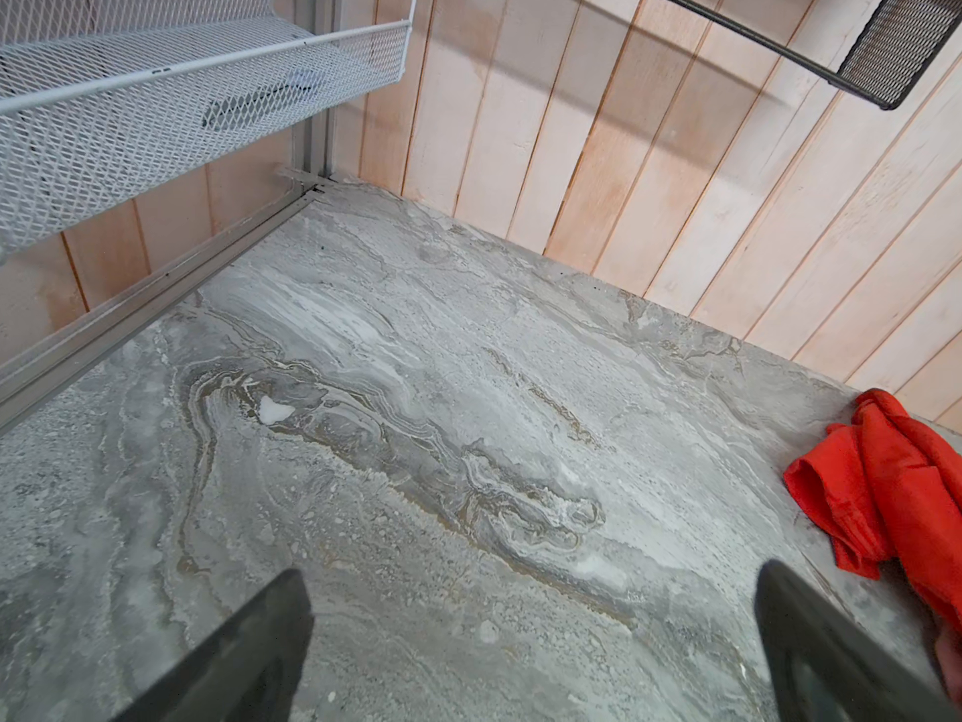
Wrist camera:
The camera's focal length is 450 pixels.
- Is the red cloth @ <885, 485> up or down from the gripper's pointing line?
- down
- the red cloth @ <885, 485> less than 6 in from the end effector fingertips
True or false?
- false
